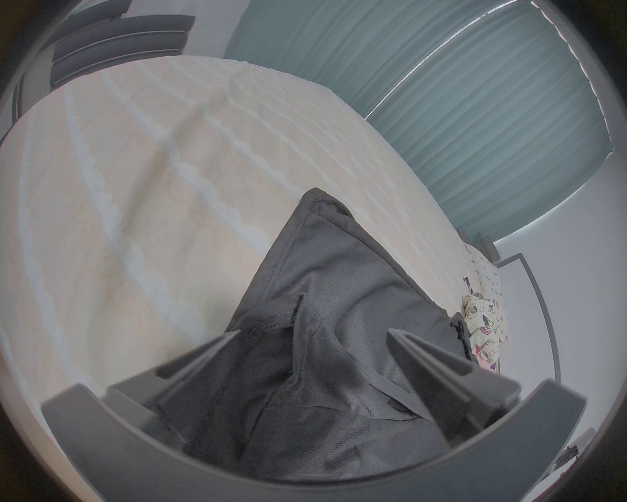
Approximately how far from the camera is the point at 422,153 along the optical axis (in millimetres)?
1100

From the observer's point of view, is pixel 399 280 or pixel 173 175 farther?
pixel 399 280

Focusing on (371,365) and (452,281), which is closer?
(371,365)

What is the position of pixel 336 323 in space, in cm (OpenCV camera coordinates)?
(1.9, 5.6, 12.6)

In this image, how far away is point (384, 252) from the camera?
206mm

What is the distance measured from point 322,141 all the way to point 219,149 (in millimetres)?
211

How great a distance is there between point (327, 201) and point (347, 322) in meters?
0.12

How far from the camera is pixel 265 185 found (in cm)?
16.2

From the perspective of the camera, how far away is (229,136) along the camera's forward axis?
16.3 centimetres

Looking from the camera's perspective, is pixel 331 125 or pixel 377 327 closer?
pixel 377 327

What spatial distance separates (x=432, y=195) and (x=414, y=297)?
4.999 feet

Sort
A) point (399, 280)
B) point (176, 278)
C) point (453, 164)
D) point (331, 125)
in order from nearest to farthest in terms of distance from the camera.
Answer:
point (176, 278)
point (399, 280)
point (331, 125)
point (453, 164)

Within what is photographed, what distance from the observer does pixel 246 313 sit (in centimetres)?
10.0

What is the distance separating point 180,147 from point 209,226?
0.10m

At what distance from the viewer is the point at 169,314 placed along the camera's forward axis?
77 millimetres

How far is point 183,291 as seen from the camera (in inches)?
3.44

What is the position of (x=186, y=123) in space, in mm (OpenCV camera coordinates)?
(-139, -141, 132)

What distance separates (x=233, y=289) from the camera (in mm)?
107

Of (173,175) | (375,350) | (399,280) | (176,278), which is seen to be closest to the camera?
(176,278)

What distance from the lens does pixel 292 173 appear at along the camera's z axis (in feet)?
0.64

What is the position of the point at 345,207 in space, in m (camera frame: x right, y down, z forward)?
(0.038, -0.051, 0.190)

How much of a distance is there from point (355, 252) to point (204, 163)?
17.2 cm

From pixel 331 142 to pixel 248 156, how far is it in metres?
0.22
